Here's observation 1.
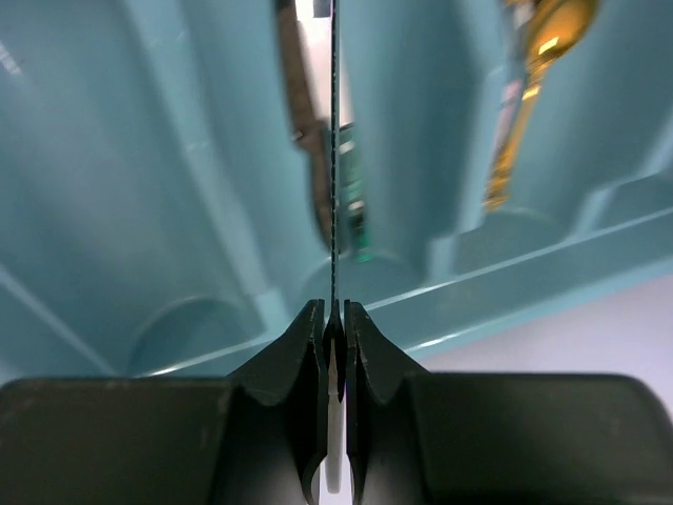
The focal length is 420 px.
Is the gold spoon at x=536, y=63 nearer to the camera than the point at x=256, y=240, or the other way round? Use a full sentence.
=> Measured from the camera, the closer of the point at x=256, y=240 and the gold spoon at x=536, y=63 is the point at x=256, y=240.
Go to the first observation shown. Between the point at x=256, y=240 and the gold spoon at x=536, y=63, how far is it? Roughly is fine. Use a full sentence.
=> In the real scene, the gold spoon at x=536, y=63 and the point at x=256, y=240 are separated by 19 cm, point to point.
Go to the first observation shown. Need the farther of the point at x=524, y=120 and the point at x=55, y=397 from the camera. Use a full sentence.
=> Of the point at x=524, y=120 and the point at x=55, y=397, the camera is farther from the point at x=524, y=120.
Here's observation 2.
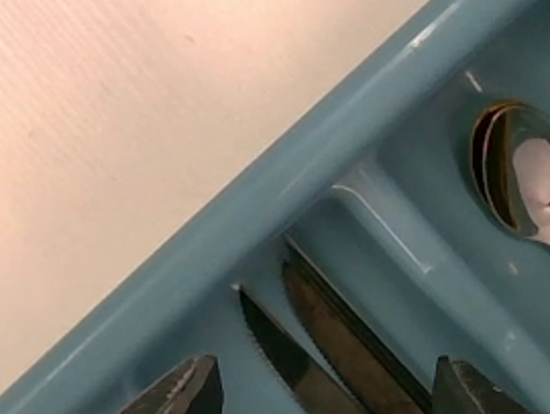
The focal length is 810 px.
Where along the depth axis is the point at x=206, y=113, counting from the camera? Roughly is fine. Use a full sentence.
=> Judging by eye, the point at x=206, y=113 is 33 cm from the camera.
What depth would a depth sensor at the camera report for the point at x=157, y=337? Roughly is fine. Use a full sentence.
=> The distance between the lens and the point at x=157, y=337 is 25 cm.
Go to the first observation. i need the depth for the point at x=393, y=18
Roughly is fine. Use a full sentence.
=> The camera sees the point at x=393, y=18 at a depth of 19 cm.
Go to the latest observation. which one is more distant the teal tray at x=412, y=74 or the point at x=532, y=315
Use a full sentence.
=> Comparing how far the teal tray at x=412, y=74 and the point at x=532, y=315 are from the camera, the farther is the point at x=532, y=315.
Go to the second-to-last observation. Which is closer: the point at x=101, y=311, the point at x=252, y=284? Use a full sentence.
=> Looking at the point at x=101, y=311 and the point at x=252, y=284, what sits nearer the lens is the point at x=252, y=284.
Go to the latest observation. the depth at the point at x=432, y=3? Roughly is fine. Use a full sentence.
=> Measured from the camera, the point at x=432, y=3 is 25 cm away.
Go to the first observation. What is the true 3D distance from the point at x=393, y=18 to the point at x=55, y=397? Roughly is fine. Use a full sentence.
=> Measured point to point, the point at x=393, y=18 and the point at x=55, y=397 are 21 cm apart.
